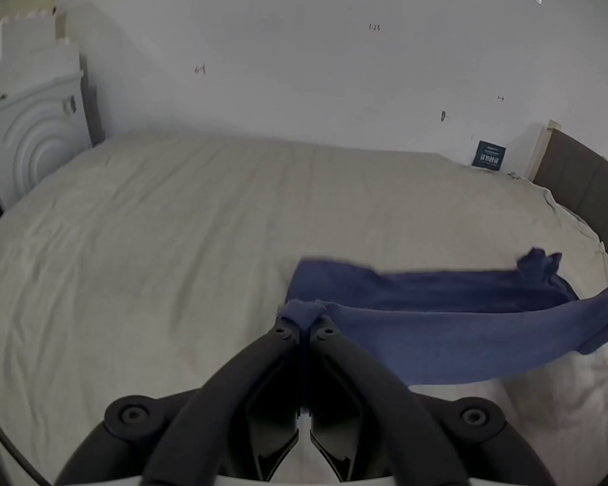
Question: Report the depth value at the point at (x=99, y=308). Use centimetres.
Answer: 26.9 centimeters

Question: Work out how far the point at (x=276, y=11) is from the camera's viewpoint. Use centimetres.
Answer: 57.2 centimeters

Question: Estimate the camera's range to the point at (x=353, y=244). Use centimetres.
Answer: 42.4 centimeters

Question: What's the as-the-crow-flies distance from the point at (x=149, y=279) to the point at (x=135, y=308), in centimetres?
Answer: 5.3 centimeters

Question: At what distance from the camera does the point at (x=235, y=37) appear, in centimetres?
Answer: 63.8 centimeters

Question: Depth to the point at (x=149, y=279), please. Use centimetres.
Answer: 32.3 centimeters

Question: Which would the camera see as farther away: the point at (x=453, y=230) or the point at (x=135, y=308)?
Answer: the point at (x=453, y=230)

Question: I want to know how far the point at (x=276, y=11) is from the point at (x=235, y=37). Use centimetres.
Answer: 17.8 centimeters

